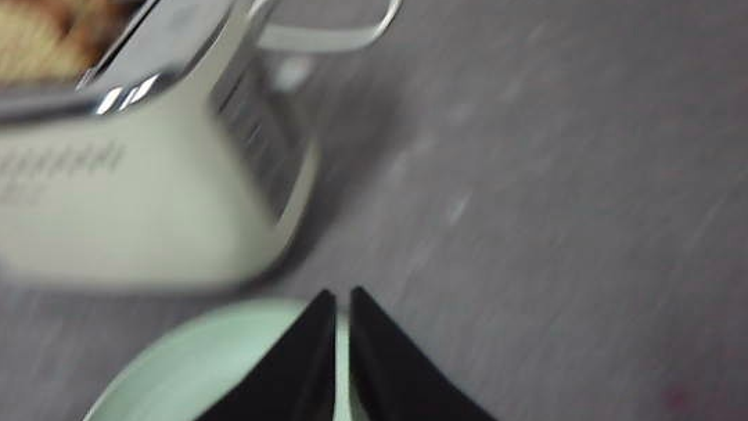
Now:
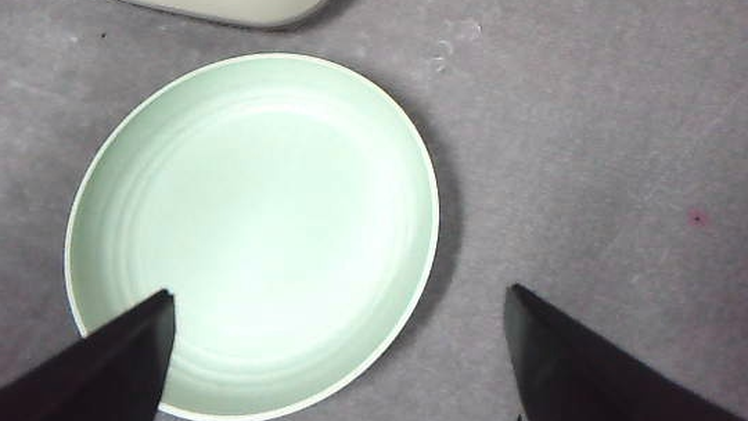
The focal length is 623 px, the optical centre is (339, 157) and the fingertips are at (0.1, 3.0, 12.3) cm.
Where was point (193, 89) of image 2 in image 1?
[169, 357]
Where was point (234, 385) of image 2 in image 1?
out of view
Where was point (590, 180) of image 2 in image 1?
[562, 381]
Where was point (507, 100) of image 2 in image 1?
[467, 314]
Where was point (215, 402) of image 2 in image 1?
out of view
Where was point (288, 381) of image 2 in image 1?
out of view
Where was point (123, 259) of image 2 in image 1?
out of view
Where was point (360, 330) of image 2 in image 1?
out of view
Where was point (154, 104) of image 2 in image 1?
[130, 379]
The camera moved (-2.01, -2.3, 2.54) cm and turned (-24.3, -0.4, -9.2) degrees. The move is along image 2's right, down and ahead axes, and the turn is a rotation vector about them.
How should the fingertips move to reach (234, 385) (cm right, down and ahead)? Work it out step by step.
Match in image 1: out of view, so can't triangulate
Depth ≈ 30.7 cm
Right of the camera = (x - centre x) * depth / focal length = (234 - 339) * 30.7 / 623 = -5.2 cm
Down from the camera = (y - centre y) * depth / focal length = (385 - 157) * 30.7 / 623 = 11.2 cm
From the fingertips = (right, down, depth) - fingertips = (-5.2, 11.2, 30.7) - (0.1, 3.0, 12.3) = (-5.3, 8.2, 18.4) cm
Is that point where the fingertips would close? no
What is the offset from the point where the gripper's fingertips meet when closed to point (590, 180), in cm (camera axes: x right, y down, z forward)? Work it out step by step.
Match in image 1: (562, 381)
Lens distortion: small
Corrected for the turn = (562, 381) rotated by (24.3, 0.4, 9.2) degrees = (536, 140)
Parallax in x = 536 - 590 = -54 px
Pixels from centre = 536 - 339 = 197 px
Depth = (focal length * move right - pixels from centre * move ahead) / parallax = (623 * (-2.01) - 197 * 2.54) / (-54) = (-1252.23 - 500.38) / (-54) = -1752.61 / (-54) = 32.5 cm
Right of the camera = (x - centre x) * depth / focal length = (590 - 339) * 32.5 / 623 = 13.1 cm
Down from the camera = (y - centre y) * depth / focal length = (180 - 157) * 32.5 / 623 = 1.2 cm
From the fingertips = (right, down, depth) - fingertips = (13.1, 1.2, 32.5) - (0.1, 3.0, 12.3) = (13.0, -1.8, 20.2) cm
Is that point where the fingertips would close? no
